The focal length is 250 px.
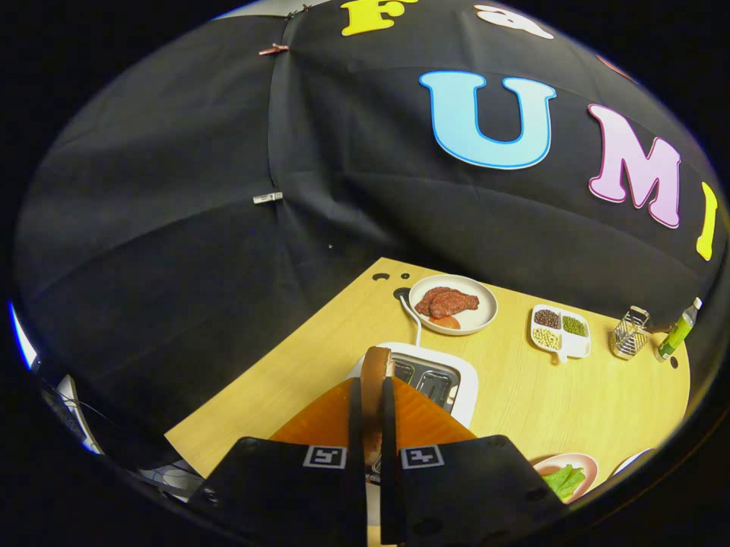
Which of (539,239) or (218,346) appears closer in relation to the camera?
(539,239)

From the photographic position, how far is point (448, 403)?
0.577 ft

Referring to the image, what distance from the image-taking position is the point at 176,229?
0.489 m

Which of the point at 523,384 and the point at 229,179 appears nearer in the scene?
the point at 523,384

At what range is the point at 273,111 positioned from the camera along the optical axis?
22.67 inches

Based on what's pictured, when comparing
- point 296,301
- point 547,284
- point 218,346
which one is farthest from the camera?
point 296,301

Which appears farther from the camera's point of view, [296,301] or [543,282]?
[296,301]

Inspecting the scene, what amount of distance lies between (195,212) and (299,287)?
0.479m

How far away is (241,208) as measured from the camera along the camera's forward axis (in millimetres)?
638

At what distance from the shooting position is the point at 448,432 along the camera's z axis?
3.05 inches

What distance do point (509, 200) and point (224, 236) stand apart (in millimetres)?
741

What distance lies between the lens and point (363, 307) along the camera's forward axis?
54.4 centimetres

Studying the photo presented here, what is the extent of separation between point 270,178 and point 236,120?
0.258m

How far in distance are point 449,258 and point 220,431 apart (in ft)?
2.283

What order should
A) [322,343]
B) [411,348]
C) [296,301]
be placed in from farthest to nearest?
[296,301], [322,343], [411,348]

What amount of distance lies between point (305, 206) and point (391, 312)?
47.3 centimetres

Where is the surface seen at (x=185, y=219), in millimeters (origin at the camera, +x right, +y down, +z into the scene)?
(-464, -165, 504)

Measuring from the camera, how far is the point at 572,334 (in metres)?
0.373

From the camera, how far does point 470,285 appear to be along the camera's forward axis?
1.841ft

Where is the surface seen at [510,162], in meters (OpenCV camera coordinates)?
(0.318, -0.288, 0.433)

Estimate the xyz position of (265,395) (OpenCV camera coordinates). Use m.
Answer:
(-0.167, 0.227, 0.340)

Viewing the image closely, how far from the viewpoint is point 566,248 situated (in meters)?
0.457

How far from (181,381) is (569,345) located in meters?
1.036
